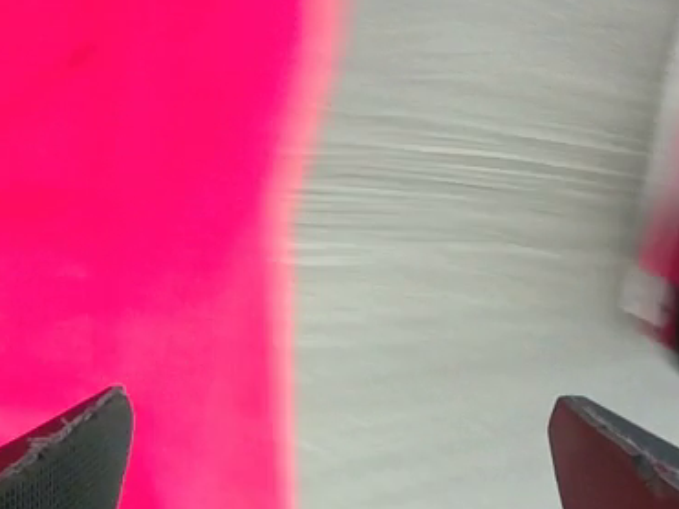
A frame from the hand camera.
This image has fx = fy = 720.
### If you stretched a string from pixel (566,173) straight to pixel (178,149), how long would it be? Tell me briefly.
distance from pixel (566,173) to pixel (178,149) is roughly 8.7 inches

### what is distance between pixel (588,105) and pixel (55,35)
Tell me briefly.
Going straight from pixel (588,105) to pixel (55,35) covers 10.7 inches.

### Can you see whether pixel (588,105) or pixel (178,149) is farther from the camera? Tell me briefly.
Of pixel (588,105) and pixel (178,149), the more distant from the viewpoint is pixel (588,105).

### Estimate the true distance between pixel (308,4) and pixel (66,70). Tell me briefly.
Measured point to point, pixel (308,4) and pixel (66,70) are 3.7 inches apart.

